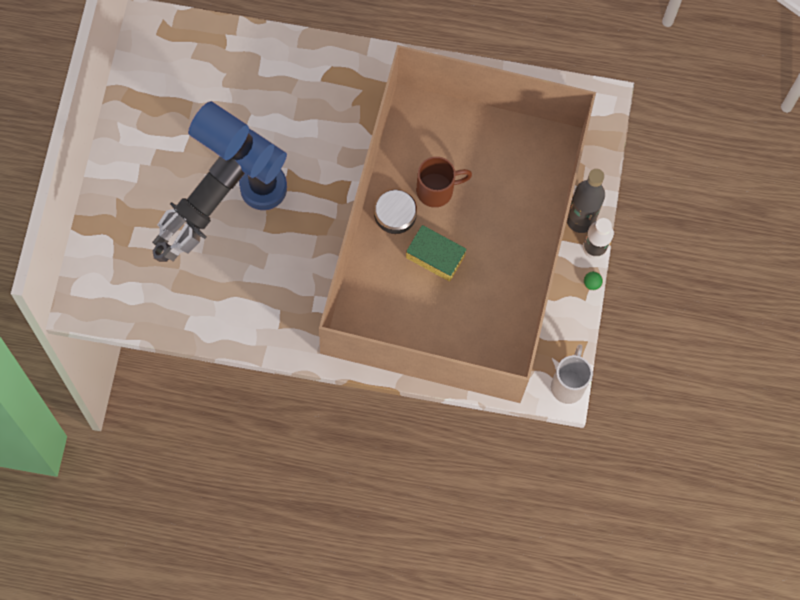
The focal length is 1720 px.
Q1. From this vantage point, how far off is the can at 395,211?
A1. 3.40 m

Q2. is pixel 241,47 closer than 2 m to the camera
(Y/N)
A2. N

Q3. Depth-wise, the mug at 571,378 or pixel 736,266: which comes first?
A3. The mug at 571,378

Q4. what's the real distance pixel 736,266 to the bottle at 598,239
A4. 1.05 m

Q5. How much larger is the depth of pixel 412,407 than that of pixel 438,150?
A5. 0.66 m

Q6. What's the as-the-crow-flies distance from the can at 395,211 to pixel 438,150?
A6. 0.17 m

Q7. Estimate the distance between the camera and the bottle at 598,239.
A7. 3.33 m

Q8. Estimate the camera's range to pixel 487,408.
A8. 3.33 m

